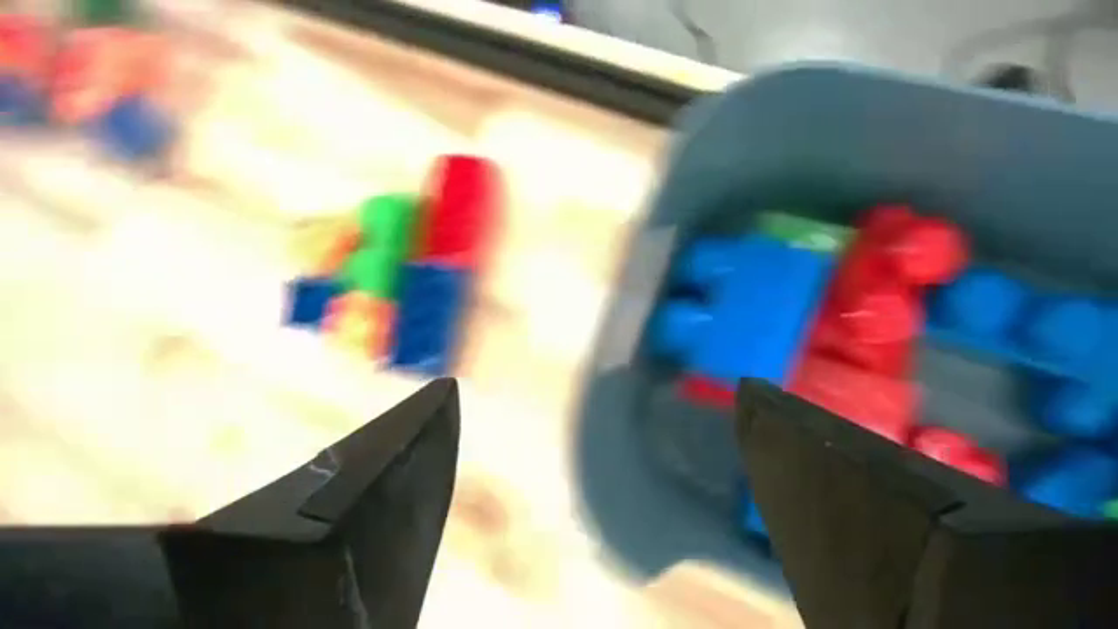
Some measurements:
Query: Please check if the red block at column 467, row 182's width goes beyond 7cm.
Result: no
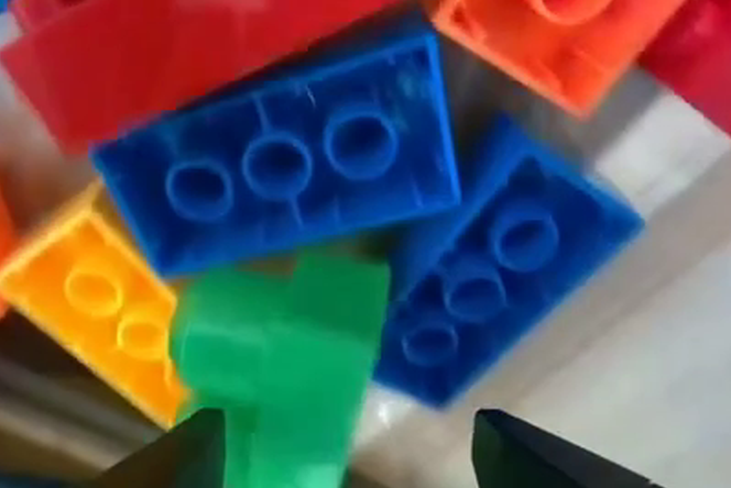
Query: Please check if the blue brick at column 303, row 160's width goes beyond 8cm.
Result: no
